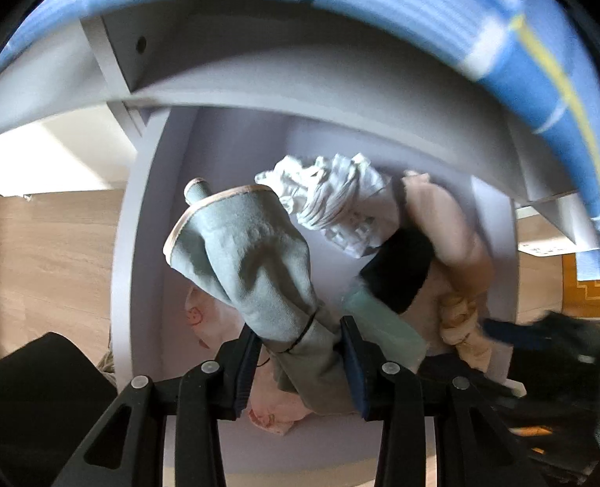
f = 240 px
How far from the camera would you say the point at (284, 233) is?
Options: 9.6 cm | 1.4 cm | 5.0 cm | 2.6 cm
9.6 cm
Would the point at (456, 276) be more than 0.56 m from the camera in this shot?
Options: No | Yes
No
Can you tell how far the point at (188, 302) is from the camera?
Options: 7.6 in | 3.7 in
7.6 in
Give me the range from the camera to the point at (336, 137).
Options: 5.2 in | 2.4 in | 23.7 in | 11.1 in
11.1 in
